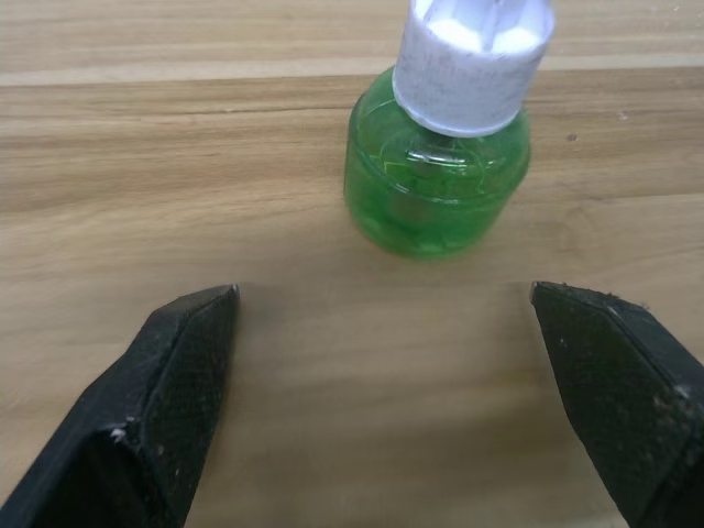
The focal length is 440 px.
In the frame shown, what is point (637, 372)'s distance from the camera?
0.065 m

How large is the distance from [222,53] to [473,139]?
9.9cm

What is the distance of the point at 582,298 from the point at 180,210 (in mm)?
96

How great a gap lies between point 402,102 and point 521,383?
0.219 ft

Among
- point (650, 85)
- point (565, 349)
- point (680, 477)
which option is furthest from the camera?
point (650, 85)

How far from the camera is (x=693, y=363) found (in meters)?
0.062

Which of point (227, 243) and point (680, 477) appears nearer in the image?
point (680, 477)

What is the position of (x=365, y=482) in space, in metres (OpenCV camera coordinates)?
(0.003, 0.045, 0.088)

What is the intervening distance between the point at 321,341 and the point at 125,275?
0.050 metres

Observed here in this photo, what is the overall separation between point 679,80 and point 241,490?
0.190 m

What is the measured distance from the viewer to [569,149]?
135mm

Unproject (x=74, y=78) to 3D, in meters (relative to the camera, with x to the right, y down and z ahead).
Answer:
(-0.086, -0.057, 0.134)

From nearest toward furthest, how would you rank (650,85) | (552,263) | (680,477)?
(680,477), (552,263), (650,85)

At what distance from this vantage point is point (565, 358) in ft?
0.280

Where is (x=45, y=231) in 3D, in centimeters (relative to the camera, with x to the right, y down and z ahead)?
(-7.7, -0.8, 10.8)

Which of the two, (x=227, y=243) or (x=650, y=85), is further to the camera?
(x=650, y=85)

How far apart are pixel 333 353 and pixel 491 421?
38 mm

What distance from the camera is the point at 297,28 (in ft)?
0.493

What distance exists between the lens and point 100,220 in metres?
0.111

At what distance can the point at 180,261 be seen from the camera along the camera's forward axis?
0.352 ft

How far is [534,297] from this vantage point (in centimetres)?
9.6

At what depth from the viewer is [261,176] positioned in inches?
4.75

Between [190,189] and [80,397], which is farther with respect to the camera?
[190,189]
